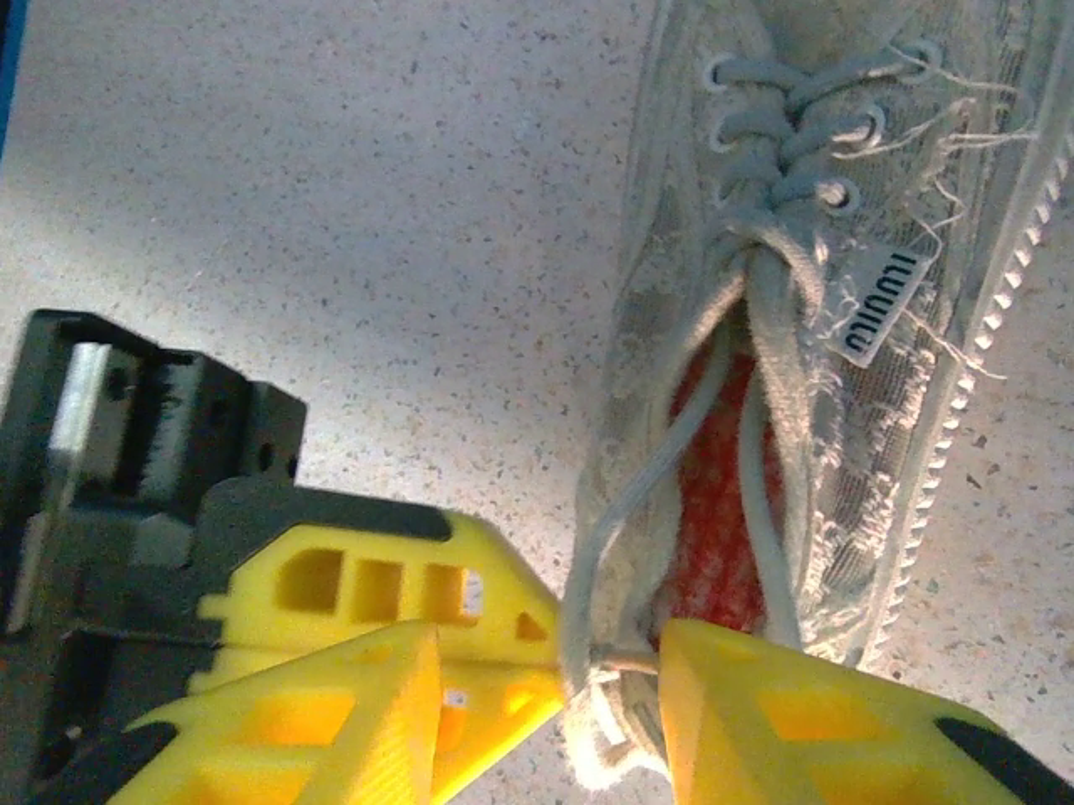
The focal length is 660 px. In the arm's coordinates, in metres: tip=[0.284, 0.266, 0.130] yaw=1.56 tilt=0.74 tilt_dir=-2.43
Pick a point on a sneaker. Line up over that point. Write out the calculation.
Sneaker: pixel (848, 163)
Where the gripper would land: (667, 593)
Gap right in the image ≈ 0.036 m
Gap up in the image ≈ 0.086 m
Image right, in the arm's axes = (cos(yaw), sin(yaw)) = (cos(1.56), sin(1.56)) = (0.011, 1.000)
Image up, in the arm's axes = (-sin(yaw), cos(yaw)) = (-1.000, 0.011)
Move = gap right × image right + gap up × image up = 0.036 × (0.011, 1.000) + 0.086 × (-1.000, 0.011) = (-0.086, 0.037) m
New position = tip + move = (0.284, 0.266) + (-0.086, 0.037) = (0.198, 0.303) m
Length of the move = √((-0.086)² + 0.037²) = 0.094 m
Already lined up (within 0.02 m)? 0.094 ≥ 0.02, so no
